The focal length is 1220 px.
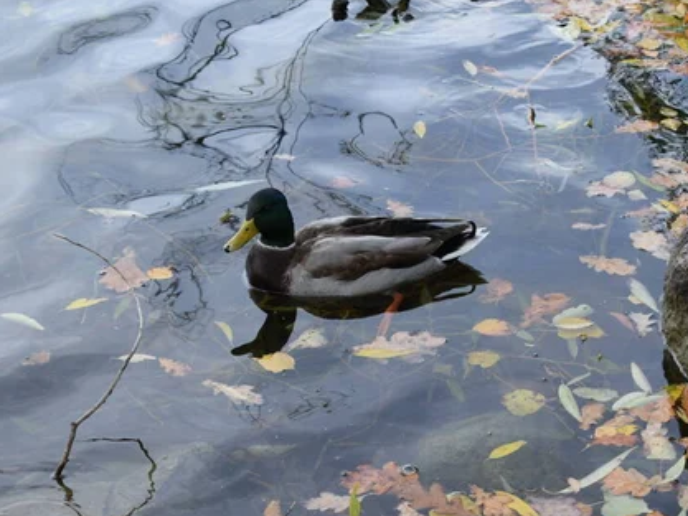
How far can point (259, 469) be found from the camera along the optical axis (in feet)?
16.6

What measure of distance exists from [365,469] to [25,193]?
10.3 ft

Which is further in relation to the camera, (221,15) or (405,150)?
(221,15)

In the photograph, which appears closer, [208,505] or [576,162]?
[208,505]

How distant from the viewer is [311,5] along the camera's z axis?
9.35 m

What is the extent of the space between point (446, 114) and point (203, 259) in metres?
2.08

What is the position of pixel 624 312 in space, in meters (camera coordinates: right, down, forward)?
(1.38, 0.27, 5.92)

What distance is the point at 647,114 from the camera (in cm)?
768

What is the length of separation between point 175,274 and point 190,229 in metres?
0.44

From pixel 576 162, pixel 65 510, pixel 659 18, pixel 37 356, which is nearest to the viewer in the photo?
pixel 65 510

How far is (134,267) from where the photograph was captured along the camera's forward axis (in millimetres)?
6429

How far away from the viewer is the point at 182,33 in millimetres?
8974

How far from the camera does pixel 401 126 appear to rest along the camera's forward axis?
767cm

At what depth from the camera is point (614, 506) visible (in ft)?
15.5

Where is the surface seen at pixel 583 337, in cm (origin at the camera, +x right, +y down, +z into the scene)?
(114, 38, 578)

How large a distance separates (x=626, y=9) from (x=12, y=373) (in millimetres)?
5502

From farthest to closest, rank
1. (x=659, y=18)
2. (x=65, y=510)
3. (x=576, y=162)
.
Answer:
(x=659, y=18) → (x=576, y=162) → (x=65, y=510)

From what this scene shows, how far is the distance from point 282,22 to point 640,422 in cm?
497

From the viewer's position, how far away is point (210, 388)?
559 cm

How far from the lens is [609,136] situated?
24.6ft

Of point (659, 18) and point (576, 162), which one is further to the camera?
point (659, 18)

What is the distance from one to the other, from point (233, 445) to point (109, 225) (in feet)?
6.71

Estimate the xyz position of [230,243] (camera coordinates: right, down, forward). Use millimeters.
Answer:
(-601, -79, 6463)
